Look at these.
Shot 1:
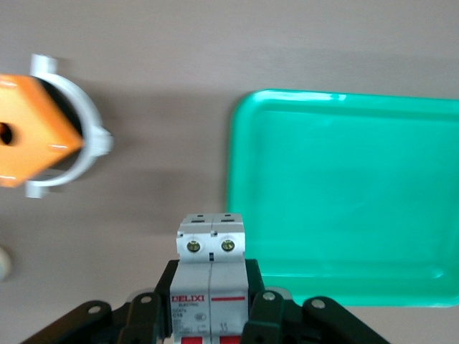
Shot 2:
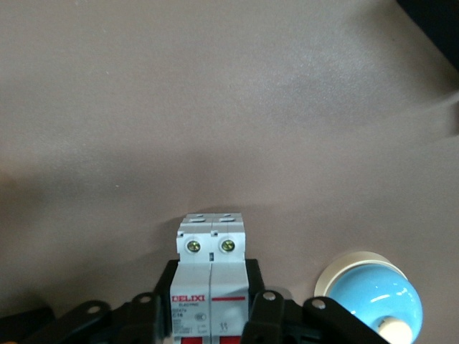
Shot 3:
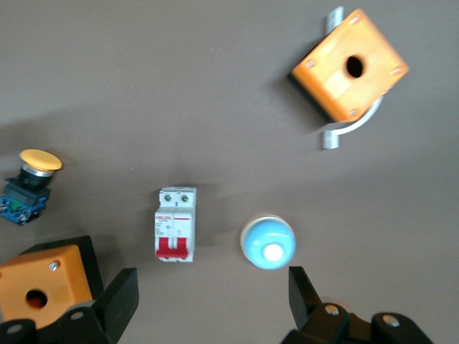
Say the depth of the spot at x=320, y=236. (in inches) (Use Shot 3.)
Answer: 13.7 inches.
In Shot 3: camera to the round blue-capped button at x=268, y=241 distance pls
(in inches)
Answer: 12.0 inches.
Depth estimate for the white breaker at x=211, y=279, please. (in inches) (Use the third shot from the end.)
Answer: 5.2 inches.
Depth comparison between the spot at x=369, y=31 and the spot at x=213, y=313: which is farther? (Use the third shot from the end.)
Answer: The spot at x=369, y=31.
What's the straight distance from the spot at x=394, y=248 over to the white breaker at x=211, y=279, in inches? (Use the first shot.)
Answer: 13.0 inches.
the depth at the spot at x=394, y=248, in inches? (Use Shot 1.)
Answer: 14.4 inches.
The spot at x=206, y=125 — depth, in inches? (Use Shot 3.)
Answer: 12.7 inches.
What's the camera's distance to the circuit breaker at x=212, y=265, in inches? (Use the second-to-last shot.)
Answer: 5.5 inches.
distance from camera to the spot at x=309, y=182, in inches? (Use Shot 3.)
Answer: 13.3 inches.
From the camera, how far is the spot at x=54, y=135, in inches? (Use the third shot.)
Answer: 12.4 inches.
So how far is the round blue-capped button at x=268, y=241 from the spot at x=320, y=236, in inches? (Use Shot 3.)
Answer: 3.3 inches.
